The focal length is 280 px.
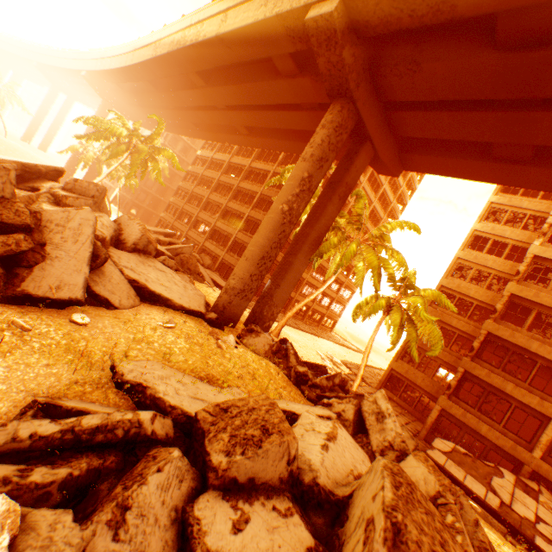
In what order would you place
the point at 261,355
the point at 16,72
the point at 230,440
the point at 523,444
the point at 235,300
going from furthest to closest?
the point at 16,72
the point at 523,444
the point at 235,300
the point at 261,355
the point at 230,440

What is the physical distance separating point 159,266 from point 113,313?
17.6 ft

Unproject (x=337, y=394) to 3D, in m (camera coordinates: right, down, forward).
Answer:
(2.29, 4.40, 10.24)

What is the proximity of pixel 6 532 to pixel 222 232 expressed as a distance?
34103 mm

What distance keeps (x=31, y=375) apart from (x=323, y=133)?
1483 cm

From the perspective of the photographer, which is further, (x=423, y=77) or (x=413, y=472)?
(x=423, y=77)

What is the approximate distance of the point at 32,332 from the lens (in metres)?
6.21

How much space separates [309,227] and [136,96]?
122ft

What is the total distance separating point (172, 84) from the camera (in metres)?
30.3

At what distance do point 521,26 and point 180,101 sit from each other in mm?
30903

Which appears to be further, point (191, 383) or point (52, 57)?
point (52, 57)

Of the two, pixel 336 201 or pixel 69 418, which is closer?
pixel 69 418

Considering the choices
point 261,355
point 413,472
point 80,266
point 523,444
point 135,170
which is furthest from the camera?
point 135,170

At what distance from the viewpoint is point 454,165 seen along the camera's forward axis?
1664 cm

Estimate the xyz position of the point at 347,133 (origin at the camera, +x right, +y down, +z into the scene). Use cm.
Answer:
(386, -775, 1498)

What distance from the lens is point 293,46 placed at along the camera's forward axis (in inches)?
591

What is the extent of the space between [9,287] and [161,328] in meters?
4.04

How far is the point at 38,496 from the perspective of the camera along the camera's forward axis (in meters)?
3.16

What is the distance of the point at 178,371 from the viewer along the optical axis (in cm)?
733

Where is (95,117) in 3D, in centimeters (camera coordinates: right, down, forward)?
(-1537, -1347, 2348)

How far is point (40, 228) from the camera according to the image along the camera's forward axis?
782 centimetres

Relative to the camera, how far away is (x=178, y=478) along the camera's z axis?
3590mm

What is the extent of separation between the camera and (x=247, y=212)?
33.3 m
